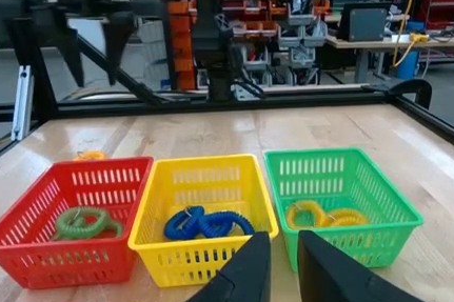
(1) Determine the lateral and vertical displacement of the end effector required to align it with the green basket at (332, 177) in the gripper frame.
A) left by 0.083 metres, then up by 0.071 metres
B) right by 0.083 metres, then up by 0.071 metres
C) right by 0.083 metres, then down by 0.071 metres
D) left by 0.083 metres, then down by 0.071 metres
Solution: C
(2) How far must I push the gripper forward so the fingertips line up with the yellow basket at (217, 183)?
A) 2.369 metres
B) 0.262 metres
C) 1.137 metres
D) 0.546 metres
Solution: B
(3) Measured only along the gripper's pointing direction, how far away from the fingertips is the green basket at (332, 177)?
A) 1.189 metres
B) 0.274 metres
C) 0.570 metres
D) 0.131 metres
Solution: B
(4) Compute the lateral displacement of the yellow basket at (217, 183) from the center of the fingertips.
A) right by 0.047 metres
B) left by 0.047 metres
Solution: B
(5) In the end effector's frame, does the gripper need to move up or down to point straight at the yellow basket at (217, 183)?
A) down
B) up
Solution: A
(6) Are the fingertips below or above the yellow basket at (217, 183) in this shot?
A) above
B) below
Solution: B
